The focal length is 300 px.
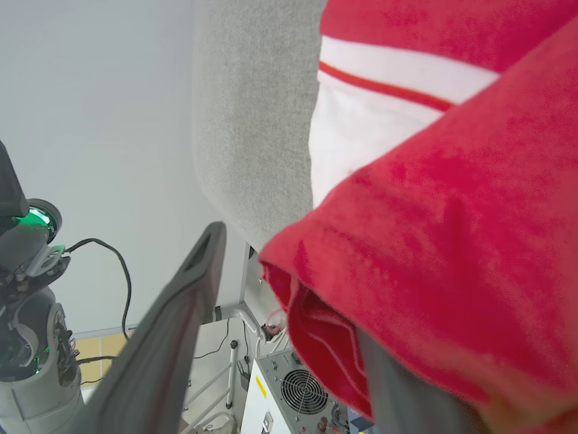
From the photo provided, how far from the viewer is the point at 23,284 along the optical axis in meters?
0.180

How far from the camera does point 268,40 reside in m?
0.204

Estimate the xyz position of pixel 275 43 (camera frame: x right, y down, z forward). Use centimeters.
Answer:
(-0.9, -11.7, 19.7)

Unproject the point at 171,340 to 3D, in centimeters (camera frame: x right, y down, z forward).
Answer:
(-2.7, 2.9, 6.7)

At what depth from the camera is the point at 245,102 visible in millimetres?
247

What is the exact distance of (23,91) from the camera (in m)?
0.503

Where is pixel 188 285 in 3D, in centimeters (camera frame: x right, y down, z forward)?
(-2.7, 1.9, 7.9)

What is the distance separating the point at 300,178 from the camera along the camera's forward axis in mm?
191

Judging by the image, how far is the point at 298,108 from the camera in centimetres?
18.2

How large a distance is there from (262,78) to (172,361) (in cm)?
20.4

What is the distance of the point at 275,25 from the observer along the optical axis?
7.70 inches

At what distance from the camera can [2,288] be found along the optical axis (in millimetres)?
162

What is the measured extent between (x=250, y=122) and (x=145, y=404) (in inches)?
8.73

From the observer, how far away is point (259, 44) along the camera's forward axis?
0.713 ft
